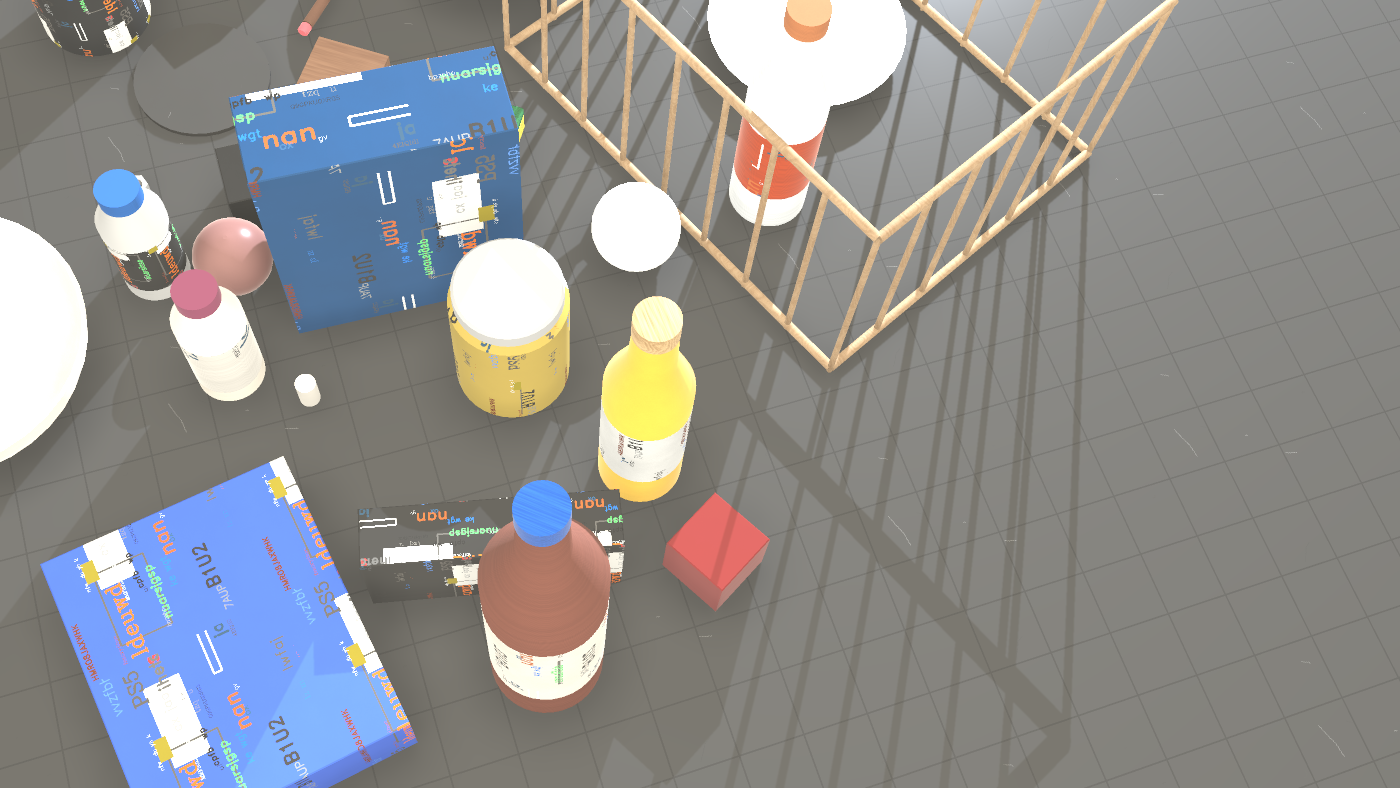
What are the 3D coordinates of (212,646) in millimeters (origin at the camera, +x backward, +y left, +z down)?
(-987, 309, 160)

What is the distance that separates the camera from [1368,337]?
3.980ft

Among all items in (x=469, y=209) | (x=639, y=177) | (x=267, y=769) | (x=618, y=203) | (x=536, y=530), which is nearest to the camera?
(x=536, y=530)

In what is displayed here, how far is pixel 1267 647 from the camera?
3.621 feet

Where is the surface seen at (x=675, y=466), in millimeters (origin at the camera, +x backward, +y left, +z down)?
(-1075, 17, 50)

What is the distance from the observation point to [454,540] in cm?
100.1

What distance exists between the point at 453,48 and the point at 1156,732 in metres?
0.745

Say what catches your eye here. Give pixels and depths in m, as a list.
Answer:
- bottle (138, 234): 1.065 m
- coaster (198, 77): 1.218 m

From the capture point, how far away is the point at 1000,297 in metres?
1.201

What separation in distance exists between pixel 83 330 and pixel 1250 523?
83.5cm

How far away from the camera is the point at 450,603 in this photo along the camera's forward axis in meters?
1.069

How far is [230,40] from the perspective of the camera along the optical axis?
4.048 ft

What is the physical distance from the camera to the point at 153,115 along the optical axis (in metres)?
1.201

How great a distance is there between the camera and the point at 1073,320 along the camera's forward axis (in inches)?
47.16

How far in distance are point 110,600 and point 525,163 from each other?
45.1 cm

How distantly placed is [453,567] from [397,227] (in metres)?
0.231

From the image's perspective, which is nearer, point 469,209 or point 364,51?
point 469,209

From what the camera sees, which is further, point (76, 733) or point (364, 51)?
point (364, 51)
